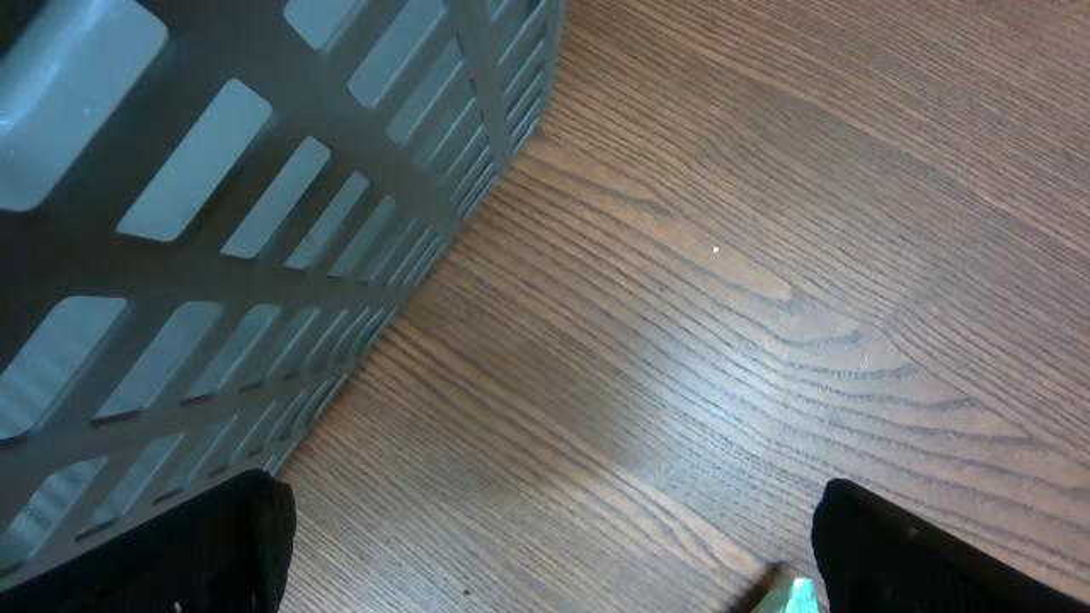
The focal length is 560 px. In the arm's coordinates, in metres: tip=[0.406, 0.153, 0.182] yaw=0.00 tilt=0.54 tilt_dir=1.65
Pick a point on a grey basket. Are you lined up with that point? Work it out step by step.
Grey basket: pixel (269, 203)
Where the gripper would land: (562, 406)
Offset right in the image ≈ -0.059 m
Offset up in the image ≈ 0.057 m
Image right, in the arm's axes = (cos(yaw), sin(yaw)) = (cos(0.00), sin(0.00)) = (1.000, 0.000)
Image up, in the arm's axes = (-sin(yaw), cos(yaw)) = (0.000, 1.000)
Move = offset right × image right + offset up × image up = -0.059 × (1.000, 0.000) + 0.057 × (0.000, 1.000) = (-0.059, 0.057) m
Target = tip + move = (0.406, 0.153) + (-0.059, 0.057) = (0.347, 0.210) m
Length of the move = √((-0.059)² + 0.057²) = 0.082 m
Lined up (within 0.02 m)? 0.082 ≥ 0.02, so no
